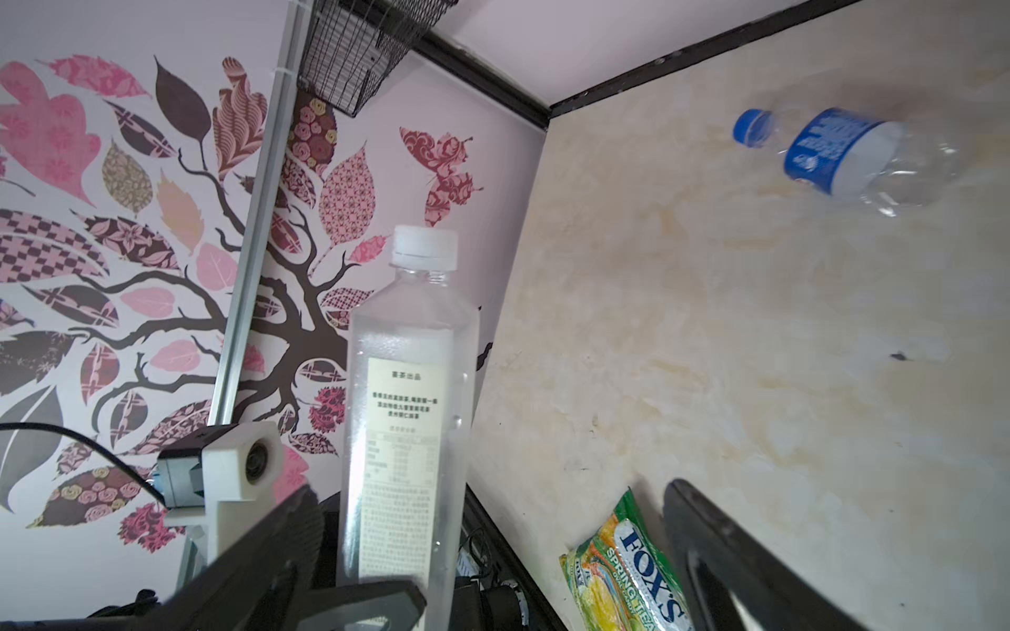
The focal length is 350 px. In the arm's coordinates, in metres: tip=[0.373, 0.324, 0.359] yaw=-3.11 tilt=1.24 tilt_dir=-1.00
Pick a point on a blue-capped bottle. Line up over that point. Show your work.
Blue-capped bottle: pixel (878, 152)
Going straight down, the gripper lands at: (864, 495)
Gap right in the image ≈ 0.100 m
Gap up in the image ≈ 0.206 m
Image right, in the arm's axes = (cos(yaw), sin(yaw)) = (cos(-3.11), sin(-3.11)) = (-1.000, -0.032)
Image up, in the arm's axes = (-sin(yaw), cos(yaw)) = (0.032, -1.000)
Move = gap right × image right + gap up × image up = 0.100 × (-1.000, -0.032) + 0.206 × (0.032, -1.000) = (-0.093, -0.209) m
Goal = tip + move = (0.373, 0.324) + (-0.093, -0.209) = (0.280, 0.115) m
Length of the move = √((-0.093)² + (-0.209)²) = 0.229 m
Lined up before moving (within 0.02 m)? 0.229 ≥ 0.02, so no
